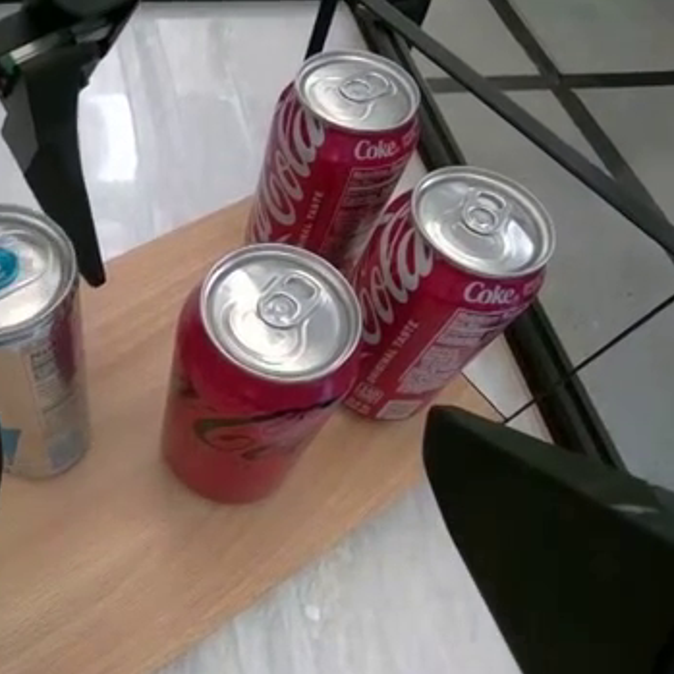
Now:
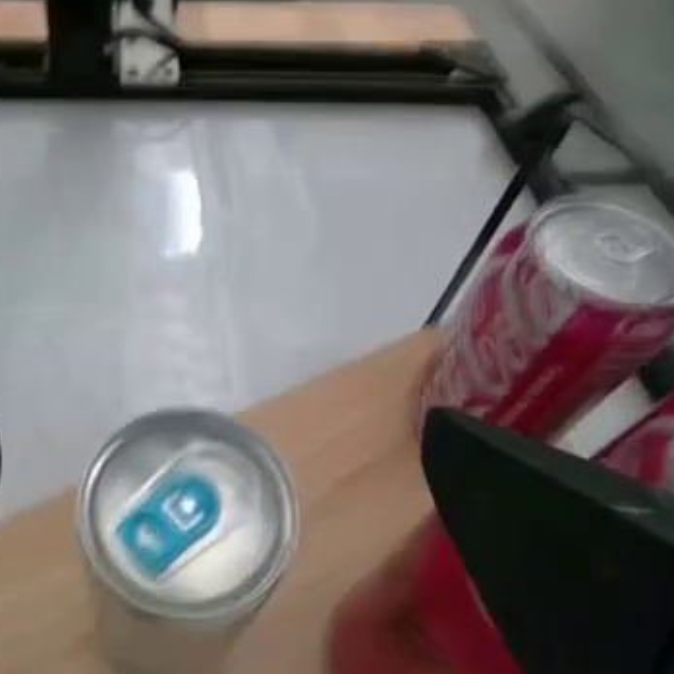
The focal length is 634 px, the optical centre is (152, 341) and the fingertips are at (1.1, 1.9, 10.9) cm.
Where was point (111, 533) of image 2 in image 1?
out of view
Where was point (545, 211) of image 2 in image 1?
[311, 64]
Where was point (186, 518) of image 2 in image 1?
out of view
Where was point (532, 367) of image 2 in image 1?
[305, 195]
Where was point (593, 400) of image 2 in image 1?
[362, 225]
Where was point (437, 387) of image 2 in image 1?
[253, 227]
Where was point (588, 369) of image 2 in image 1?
[341, 191]
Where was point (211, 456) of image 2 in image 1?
[14, 236]
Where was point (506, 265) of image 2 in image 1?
[281, 109]
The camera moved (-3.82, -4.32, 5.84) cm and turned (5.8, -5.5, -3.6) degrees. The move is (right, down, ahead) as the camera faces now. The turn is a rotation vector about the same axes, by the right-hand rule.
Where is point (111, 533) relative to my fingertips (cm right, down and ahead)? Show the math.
In image 1: out of view, so can't triangulate
Depth by eye: about 14.7 cm
Right of the camera = (x - centre x) * depth / focal length = (111 - 152) * 14.7 / 634 = -1.0 cm
Down from the camera = (y - centre y) * depth / focal length = (533 - 341) * 14.7 / 634 = 4.5 cm
From the fingertips = (right, down, depth) - fingertips = (-1.0, 4.5, 14.7) - (1.1, 1.9, 10.9) = (-2.1, 2.6, 3.8) cm
Between the fingers? no
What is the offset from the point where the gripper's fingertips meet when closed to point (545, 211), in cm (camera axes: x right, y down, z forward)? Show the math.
In image 1: (311, 64)
Lens distortion: small
With the camera's turn undone = (311, 64) rotated by (-5.8, 5.5, 3.6) degrees = (385, 143)
Parallax in x = 385 - 545 = -160 px
Pixels from centre = 385 - 152 = 233 px
Depth = (focal length * move right - pixels from centre * move ahead) / parallax = (634 * (-3.82) - 233 * 5.84) / (-160) = (-2421.88 - 1360.72) / (-160) = -3782.6 / (-160) = 23.6 cm
Right of the camera: about 14.8 cm
Down from the camera: about -4.9 cm
From the fingertips = (right, down, depth) - fingertips = (14.8, -4.9, 23.6) - (1.1, 1.9, 10.9) = (13.7, -6.8, 12.7) cm
Between the fingers? no
